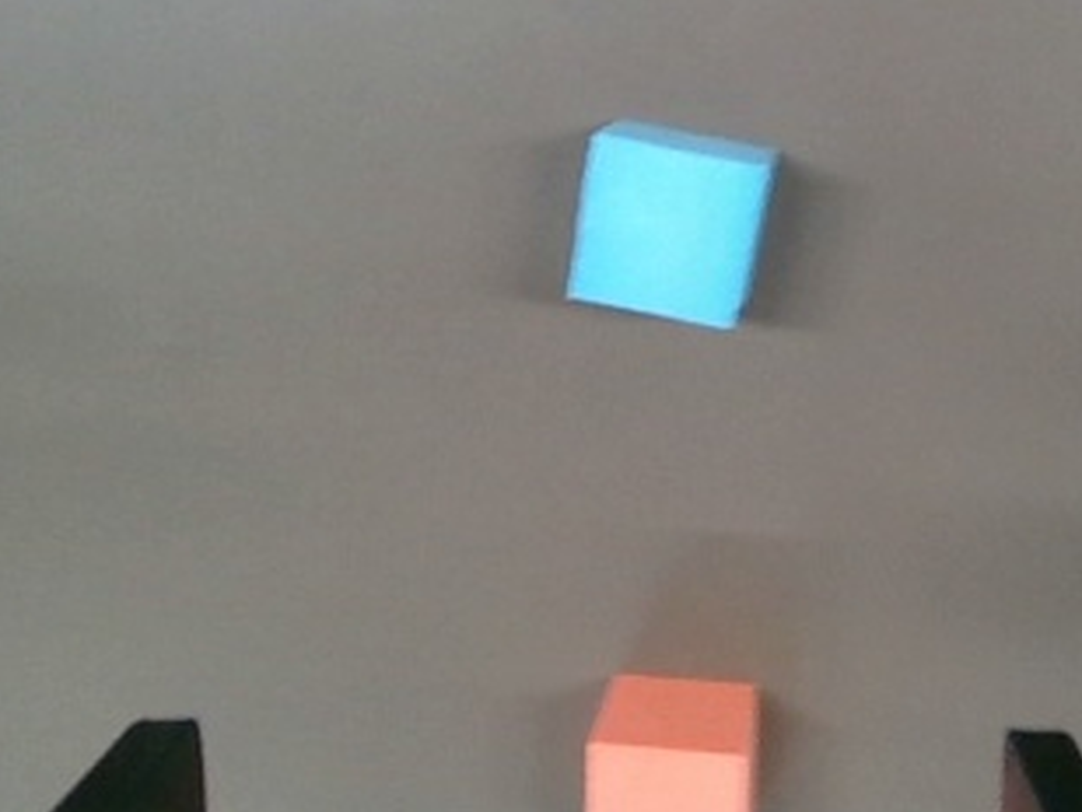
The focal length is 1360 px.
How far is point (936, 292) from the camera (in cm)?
53.1
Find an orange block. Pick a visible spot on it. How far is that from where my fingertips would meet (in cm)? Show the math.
Where the fingertips would meet: at (616, 761), depth ≈ 16.4 cm
Orange block: at (674, 785), depth ≈ 52.0 cm
Ahead = object depth - fingertip depth = 52.0 - 16.4 = 35.6 cm
Right of the fingertips ≈ -0.1 cm
Down from the fingertips ≈ 13.9 cm
Straight-line distance = sqrt(ahead^2 + right^2 + down^2) = sqrt(35.6^2 + (-0.1)^2 + 13.9^2) = 38.2 cm
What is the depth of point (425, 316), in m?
0.555
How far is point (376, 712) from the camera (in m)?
0.591
